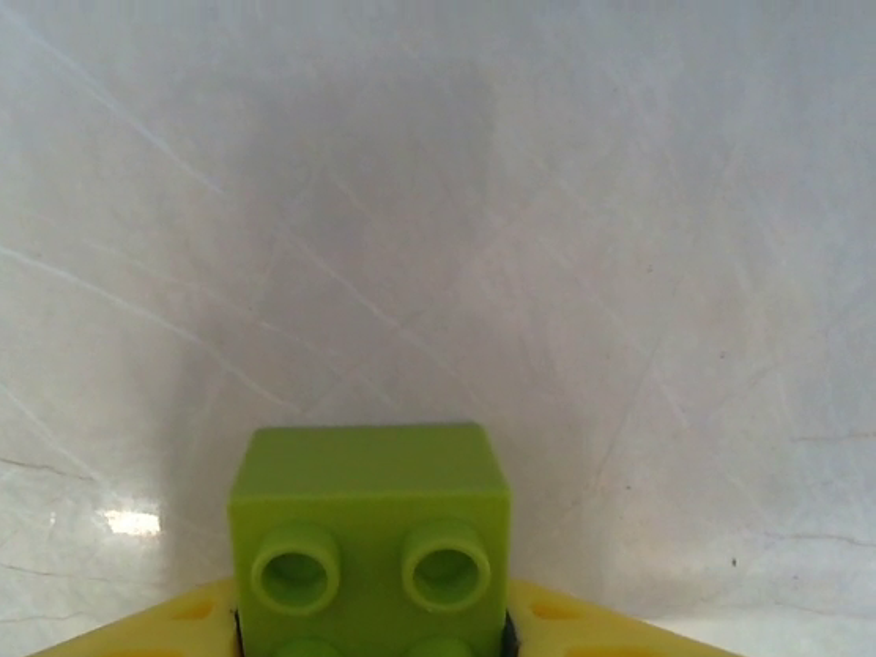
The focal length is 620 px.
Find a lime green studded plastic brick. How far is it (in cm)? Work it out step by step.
Position in the image: (369, 531)
Endpoints: (240, 590), (504, 590)
Span in the image = 504 - 240 = 264 px
True span ≈ 3.1 cm
Depth = focal length * true span / span in the image = 620 * 3.1 / 264 = 7.3 cm
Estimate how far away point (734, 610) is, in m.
0.096
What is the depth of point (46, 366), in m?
0.082
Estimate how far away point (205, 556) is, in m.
0.092
